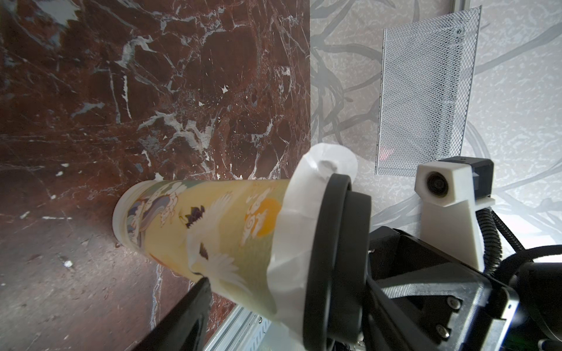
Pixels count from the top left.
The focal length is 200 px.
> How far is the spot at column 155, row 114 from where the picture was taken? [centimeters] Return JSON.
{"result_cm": 18.6}
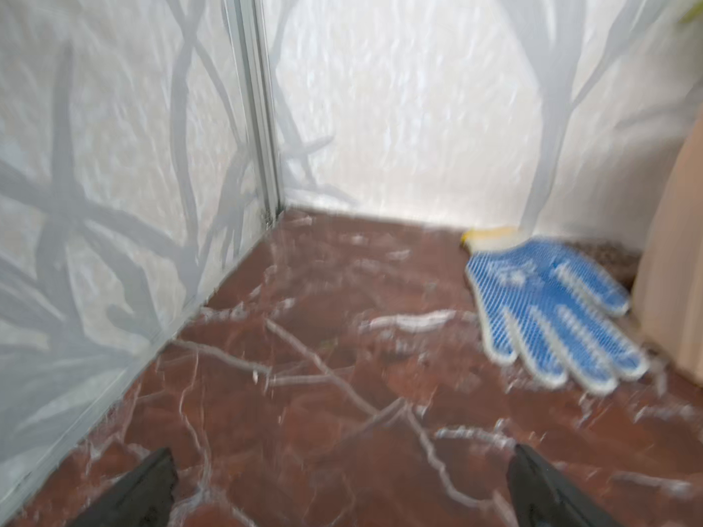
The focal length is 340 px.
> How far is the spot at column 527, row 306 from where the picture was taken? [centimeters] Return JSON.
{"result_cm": 34.2}
